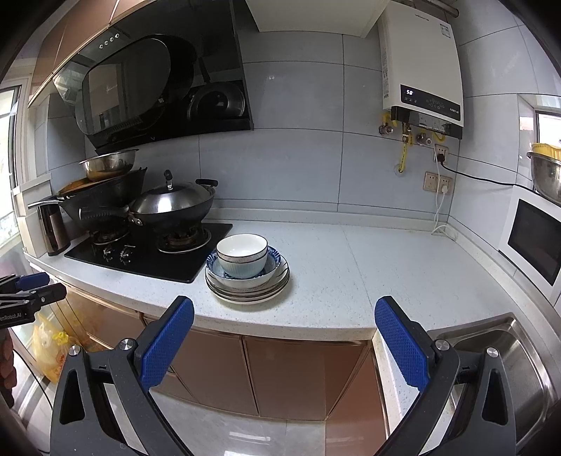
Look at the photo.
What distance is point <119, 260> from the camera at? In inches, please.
21.5
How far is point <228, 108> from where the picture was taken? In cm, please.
64.0
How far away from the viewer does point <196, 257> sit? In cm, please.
59.0
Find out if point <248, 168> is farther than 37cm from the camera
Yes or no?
Yes
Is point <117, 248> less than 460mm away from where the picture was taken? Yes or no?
No
